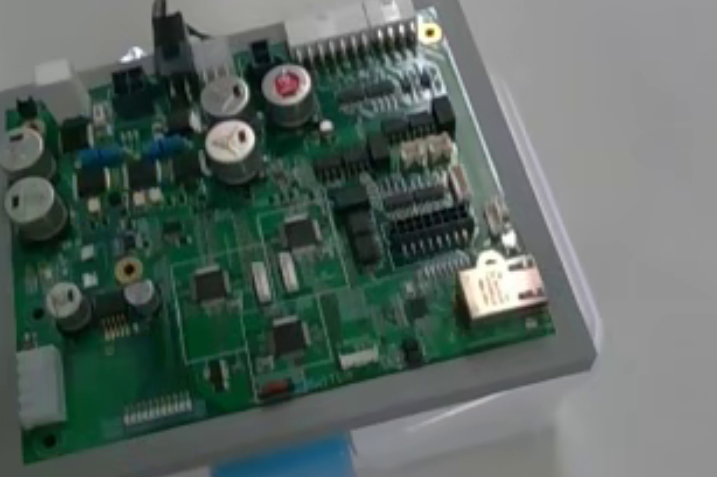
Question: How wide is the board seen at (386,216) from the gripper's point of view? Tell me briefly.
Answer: Edge to edge, the board seen at (386,216) spans 16.9 cm.

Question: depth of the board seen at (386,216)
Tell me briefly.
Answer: The board seen at (386,216) has a depth from the camera of 31.4 cm.

